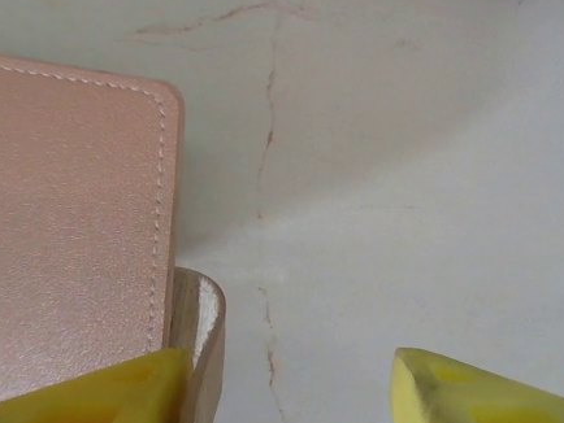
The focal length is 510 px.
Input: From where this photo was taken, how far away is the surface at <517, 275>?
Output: Estimated at 17.4 cm.
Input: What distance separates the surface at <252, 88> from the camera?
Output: Its depth is about 13.6 cm.
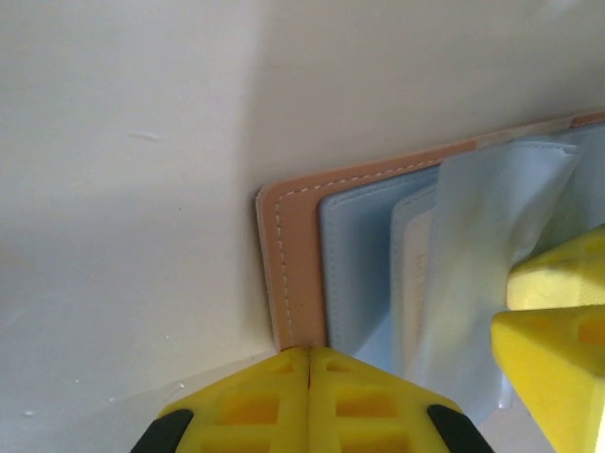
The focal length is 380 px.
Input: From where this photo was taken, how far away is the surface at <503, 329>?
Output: Estimated at 10.1 cm.
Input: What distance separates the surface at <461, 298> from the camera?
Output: Its depth is about 11.1 cm.
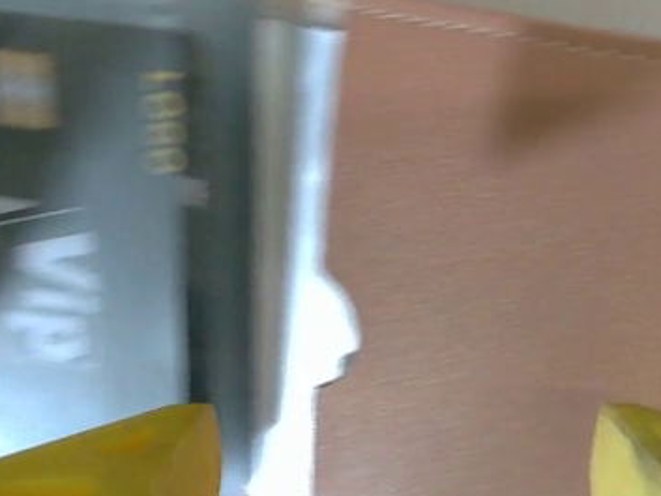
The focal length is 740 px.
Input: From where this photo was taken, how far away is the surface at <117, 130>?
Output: Estimated at 10.7 cm.
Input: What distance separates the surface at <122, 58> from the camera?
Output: Its depth is about 10.1 cm.
